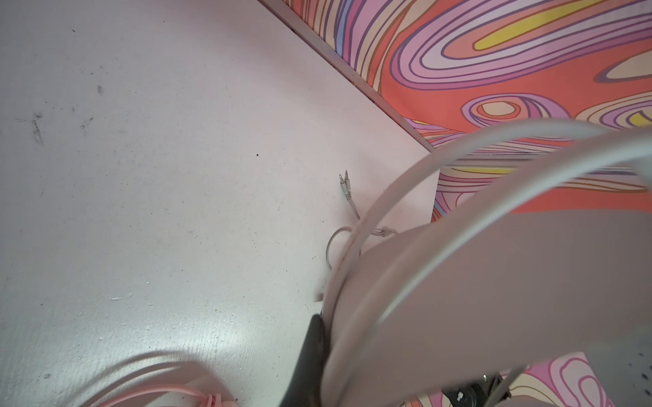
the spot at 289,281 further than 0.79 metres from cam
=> No.
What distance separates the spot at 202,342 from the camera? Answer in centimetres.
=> 28.1 centimetres.
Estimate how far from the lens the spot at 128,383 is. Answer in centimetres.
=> 23.5 centimetres.
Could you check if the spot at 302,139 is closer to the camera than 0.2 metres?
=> No.
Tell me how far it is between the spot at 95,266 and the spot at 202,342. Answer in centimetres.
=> 14.2 centimetres.
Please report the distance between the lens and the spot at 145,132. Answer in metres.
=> 0.221 metres.
